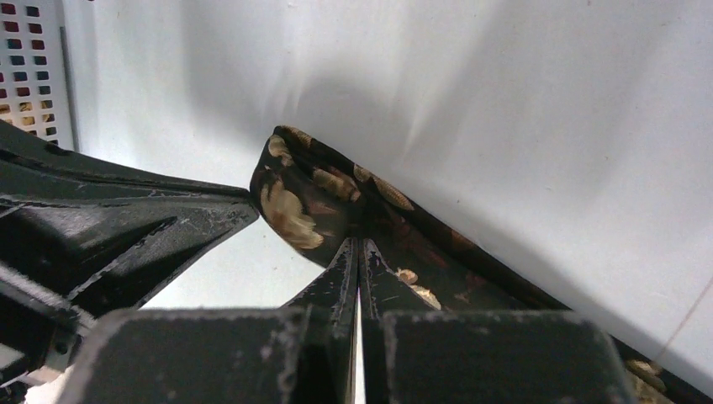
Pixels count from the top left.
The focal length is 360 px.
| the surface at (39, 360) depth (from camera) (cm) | 13.3 |
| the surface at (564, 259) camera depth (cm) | 12.7 |
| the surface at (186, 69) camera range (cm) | 20.6 |
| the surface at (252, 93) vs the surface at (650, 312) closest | surface at (650, 312) |
